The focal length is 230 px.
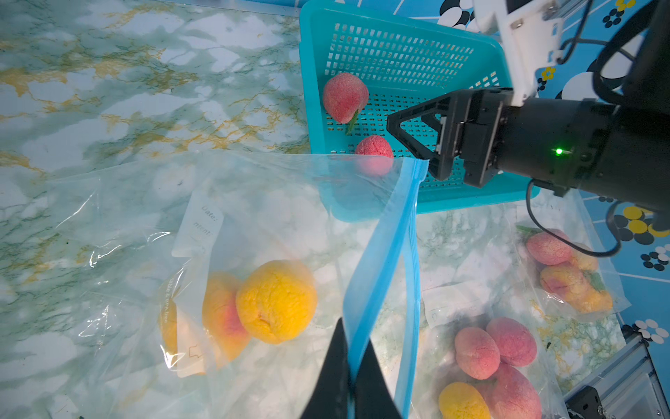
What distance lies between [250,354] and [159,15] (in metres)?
0.446

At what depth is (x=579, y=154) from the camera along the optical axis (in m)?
0.148

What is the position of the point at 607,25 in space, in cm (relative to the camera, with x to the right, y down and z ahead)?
(56.9, -34.9, 50.6)

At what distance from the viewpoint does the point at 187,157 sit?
306 millimetres

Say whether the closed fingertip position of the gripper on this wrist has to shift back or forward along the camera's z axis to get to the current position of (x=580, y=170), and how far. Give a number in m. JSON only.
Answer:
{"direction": "forward", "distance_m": 0.054}

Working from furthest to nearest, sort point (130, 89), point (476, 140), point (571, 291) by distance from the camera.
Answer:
1. point (571, 291)
2. point (130, 89)
3. point (476, 140)

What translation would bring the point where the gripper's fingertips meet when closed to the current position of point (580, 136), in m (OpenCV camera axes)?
(0.148, -0.086, 0.053)

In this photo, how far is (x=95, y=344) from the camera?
24.1 cm

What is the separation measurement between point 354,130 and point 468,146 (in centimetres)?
24.1

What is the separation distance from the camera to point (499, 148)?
0.180 metres

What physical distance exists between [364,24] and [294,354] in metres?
0.415

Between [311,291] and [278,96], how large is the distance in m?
0.283

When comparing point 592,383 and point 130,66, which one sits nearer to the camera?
point 130,66

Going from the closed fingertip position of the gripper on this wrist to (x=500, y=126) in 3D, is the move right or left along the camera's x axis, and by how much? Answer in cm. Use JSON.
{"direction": "right", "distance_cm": 11.6}

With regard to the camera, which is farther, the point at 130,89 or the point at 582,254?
the point at 582,254

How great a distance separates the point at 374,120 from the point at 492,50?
227 millimetres

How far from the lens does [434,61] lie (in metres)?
0.407

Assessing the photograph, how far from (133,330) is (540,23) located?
0.444 meters

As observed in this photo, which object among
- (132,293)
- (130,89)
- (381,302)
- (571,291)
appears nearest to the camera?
(381,302)

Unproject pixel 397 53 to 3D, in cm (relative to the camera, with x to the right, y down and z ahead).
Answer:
(8.2, -21.4, 37.5)

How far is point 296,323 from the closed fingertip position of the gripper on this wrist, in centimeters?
12.5

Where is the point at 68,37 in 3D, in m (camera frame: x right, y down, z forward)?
(-0.346, -0.184, 0.290)

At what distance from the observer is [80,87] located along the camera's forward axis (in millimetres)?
284

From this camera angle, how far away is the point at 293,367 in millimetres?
289

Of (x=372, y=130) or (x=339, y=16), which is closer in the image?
(x=339, y=16)

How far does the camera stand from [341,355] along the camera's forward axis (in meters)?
0.072

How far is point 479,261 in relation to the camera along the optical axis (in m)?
0.428
